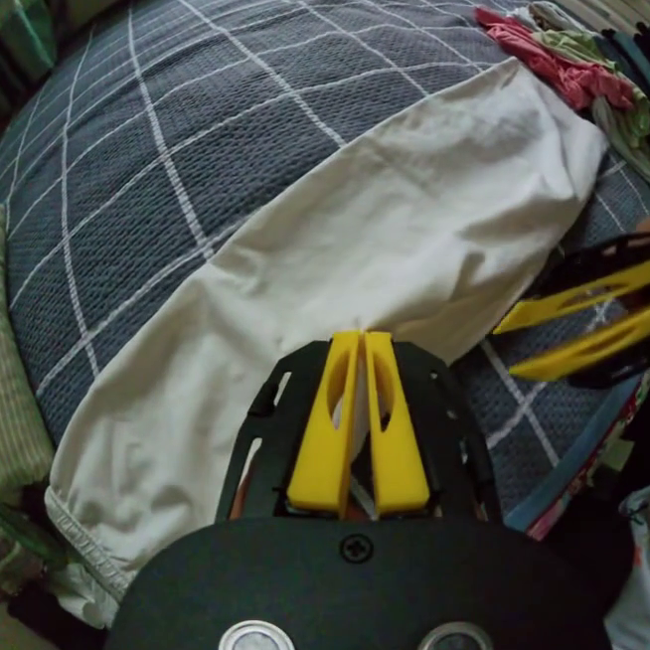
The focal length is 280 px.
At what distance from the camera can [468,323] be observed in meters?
0.246

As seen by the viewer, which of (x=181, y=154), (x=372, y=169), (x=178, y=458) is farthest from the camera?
(x=181, y=154)

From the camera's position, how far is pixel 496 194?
260 millimetres

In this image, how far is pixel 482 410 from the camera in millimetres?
240

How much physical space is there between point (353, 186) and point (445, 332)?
0.172 metres

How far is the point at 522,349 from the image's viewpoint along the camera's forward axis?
0.252 meters

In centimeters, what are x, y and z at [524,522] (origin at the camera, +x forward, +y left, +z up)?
(20.6, -21.0, -21.6)

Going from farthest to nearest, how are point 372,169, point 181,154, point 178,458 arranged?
point 181,154
point 372,169
point 178,458

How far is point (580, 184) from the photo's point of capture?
0.302 meters

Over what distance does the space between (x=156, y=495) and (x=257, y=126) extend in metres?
0.436

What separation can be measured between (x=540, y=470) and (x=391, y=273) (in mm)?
272

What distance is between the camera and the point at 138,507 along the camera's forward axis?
0.705 feet

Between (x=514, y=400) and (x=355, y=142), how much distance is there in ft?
1.050

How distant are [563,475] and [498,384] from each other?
0.490 ft

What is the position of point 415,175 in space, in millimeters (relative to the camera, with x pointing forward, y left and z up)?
(275, -97, 167)

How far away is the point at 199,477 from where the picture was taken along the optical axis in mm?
224

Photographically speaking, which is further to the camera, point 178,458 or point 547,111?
point 547,111

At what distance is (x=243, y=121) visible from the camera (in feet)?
1.027

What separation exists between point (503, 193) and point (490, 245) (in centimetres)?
8.0

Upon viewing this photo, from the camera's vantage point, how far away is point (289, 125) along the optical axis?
1.004ft

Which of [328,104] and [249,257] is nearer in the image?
[249,257]

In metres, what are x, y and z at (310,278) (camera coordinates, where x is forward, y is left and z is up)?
(0.261, 0.014, 0.043)

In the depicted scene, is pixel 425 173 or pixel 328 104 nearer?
pixel 425 173
